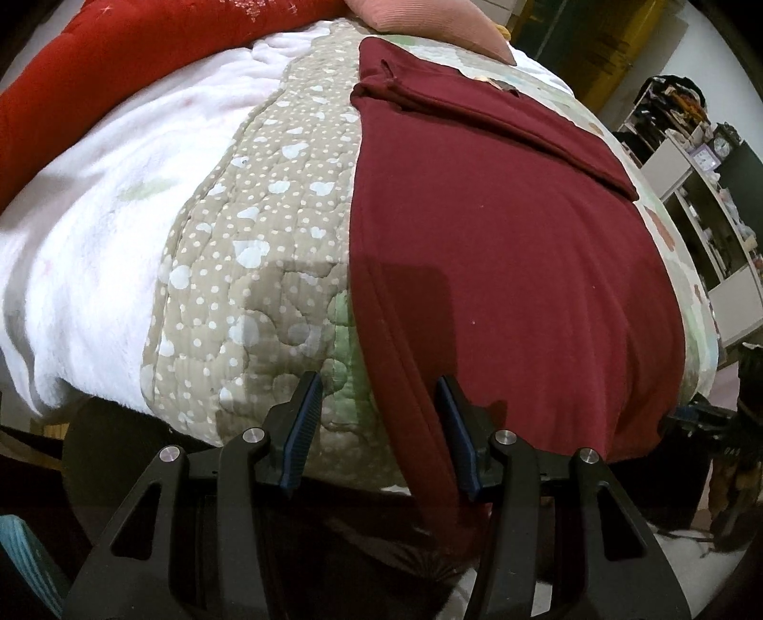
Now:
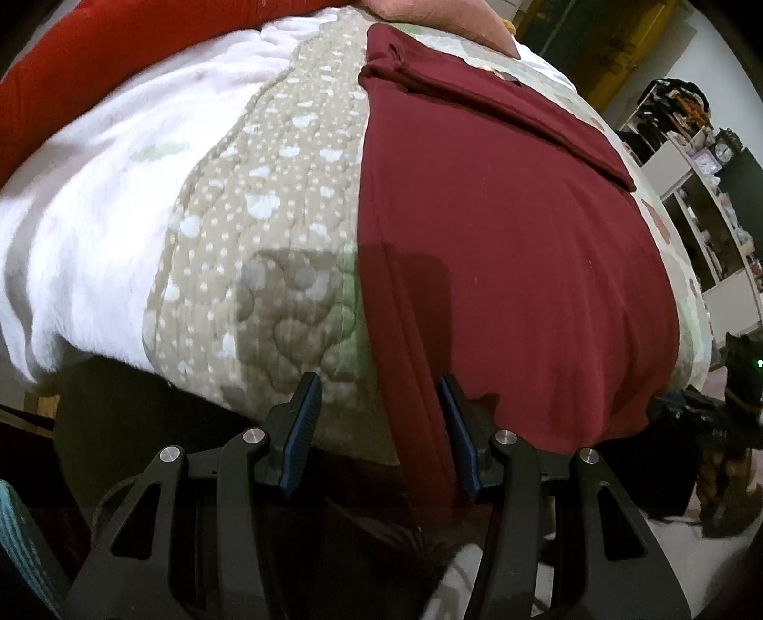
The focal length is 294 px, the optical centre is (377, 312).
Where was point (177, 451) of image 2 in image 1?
on the gripper
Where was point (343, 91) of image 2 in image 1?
[334, 113]
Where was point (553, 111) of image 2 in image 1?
[551, 121]
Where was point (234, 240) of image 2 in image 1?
[224, 292]
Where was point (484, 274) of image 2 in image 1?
[482, 315]
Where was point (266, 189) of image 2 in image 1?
[255, 232]
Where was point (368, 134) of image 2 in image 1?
[360, 160]
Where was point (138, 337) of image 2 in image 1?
[137, 387]
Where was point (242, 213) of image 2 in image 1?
[230, 262]
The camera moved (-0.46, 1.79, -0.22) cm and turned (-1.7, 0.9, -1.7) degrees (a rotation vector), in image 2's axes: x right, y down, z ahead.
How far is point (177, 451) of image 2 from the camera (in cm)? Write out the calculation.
In image 1: it moves with the camera, so can't triangulate
Estimated depth ≈ 6.3 cm
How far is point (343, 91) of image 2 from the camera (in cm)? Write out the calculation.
In image 1: (334, 113)
Lens distortion: too large to triangulate
Estimated depth ≈ 20.0 cm
